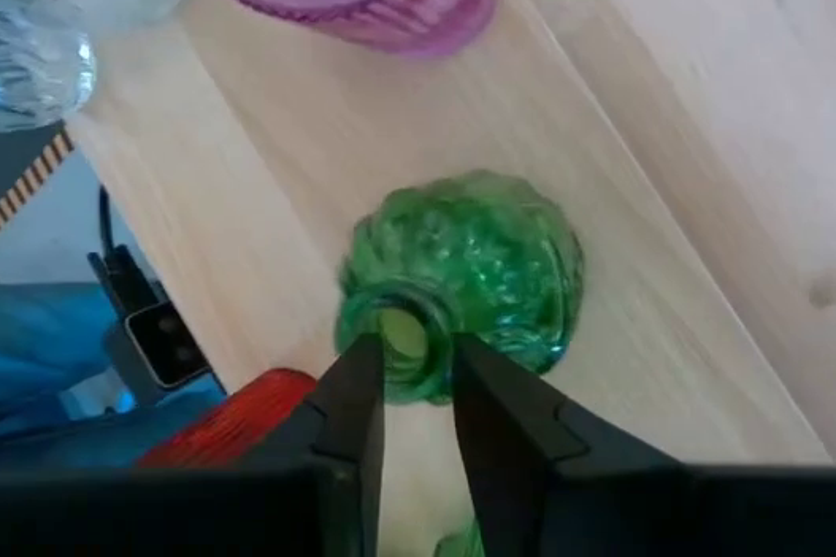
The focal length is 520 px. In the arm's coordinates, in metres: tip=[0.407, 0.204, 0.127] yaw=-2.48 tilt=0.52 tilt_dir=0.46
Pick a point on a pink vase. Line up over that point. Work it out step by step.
Pink vase: at (370, 10)
Going straight down, the gripper lands at: (507, 271)
Error right in the image ~ -0.023 m
Error up in the image ~ 0.074 m
Image right, in the arm's axes = (cos(yaw), sin(yaw)) = (cos(-2.48), sin(-2.48)) = (-0.789, -0.614)
Image up, in the arm's axes = (-sin(yaw), cos(yaw)) = (0.614, -0.789)
Move = error right * image right + error up * image up = -0.023 * (-0.789, -0.614) + 0.074 * (0.614, -0.789) = (0.064, -0.044) m
New position = tip + move = (0.407, 0.204) + (0.064, -0.044) = (0.471, 0.160) m
Length of the move = sqrt(0.064**2 + (-0.044)**2) = 0.078 m
Lined up before moving (within 0.02 m)? 0.078 >= 0.02, so no
